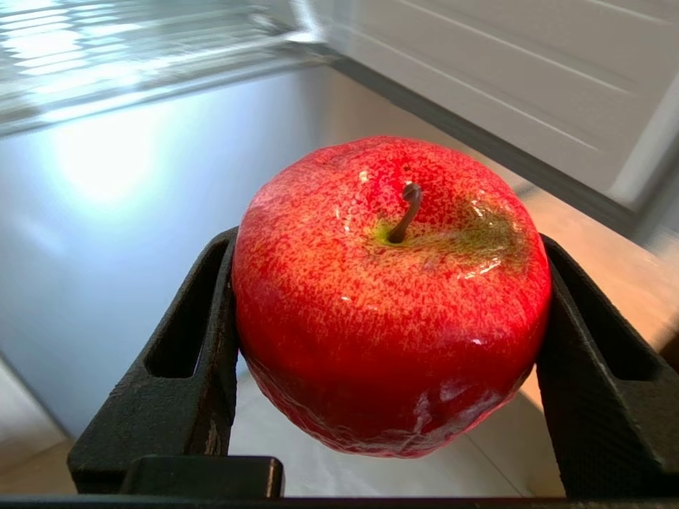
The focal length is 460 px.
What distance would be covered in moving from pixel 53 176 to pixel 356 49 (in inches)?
16.26

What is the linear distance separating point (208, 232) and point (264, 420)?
19.67 inches

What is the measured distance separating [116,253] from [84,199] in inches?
4.18

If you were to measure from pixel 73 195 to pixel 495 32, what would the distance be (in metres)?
0.55

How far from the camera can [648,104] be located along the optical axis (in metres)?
0.35

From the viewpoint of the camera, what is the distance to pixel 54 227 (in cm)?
62.1

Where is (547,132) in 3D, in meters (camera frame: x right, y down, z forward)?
(0.191, -0.112, 0.414)

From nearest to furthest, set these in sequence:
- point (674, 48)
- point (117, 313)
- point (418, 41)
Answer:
1. point (674, 48)
2. point (418, 41)
3. point (117, 313)

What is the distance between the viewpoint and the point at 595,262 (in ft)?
4.46

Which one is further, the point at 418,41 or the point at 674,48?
the point at 418,41

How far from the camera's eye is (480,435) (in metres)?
1.02

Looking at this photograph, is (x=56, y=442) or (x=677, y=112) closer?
(x=677, y=112)

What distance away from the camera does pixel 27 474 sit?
94.4 centimetres

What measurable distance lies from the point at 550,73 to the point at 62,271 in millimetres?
673

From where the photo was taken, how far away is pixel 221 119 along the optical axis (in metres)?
0.68

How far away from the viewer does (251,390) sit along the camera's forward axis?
3.530 feet

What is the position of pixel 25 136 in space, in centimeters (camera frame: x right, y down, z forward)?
(-37.2, -13.9, 54.0)

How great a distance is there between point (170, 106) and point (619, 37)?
0.53 m

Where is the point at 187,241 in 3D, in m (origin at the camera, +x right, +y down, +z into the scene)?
(-0.256, -0.022, 0.767)

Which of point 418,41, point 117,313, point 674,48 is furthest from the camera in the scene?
point 117,313

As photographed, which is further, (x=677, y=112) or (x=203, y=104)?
(x=203, y=104)

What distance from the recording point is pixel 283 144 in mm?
767

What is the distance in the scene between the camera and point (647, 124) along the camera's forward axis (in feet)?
1.16
